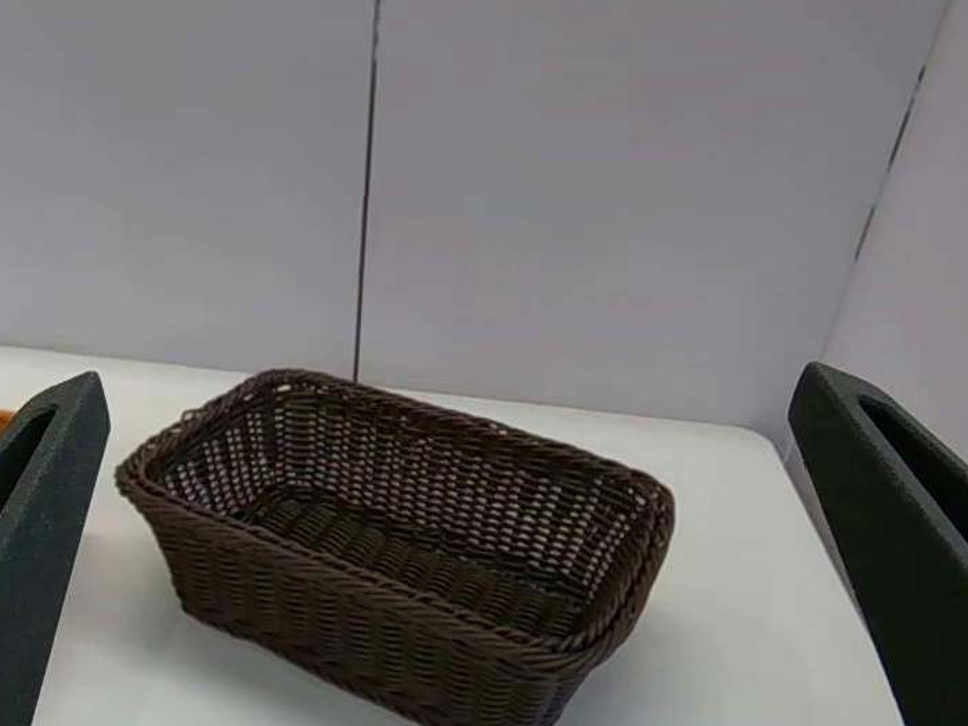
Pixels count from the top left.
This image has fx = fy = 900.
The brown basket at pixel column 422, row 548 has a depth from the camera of 59.0cm.
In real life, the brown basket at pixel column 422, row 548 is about 28.7cm long.
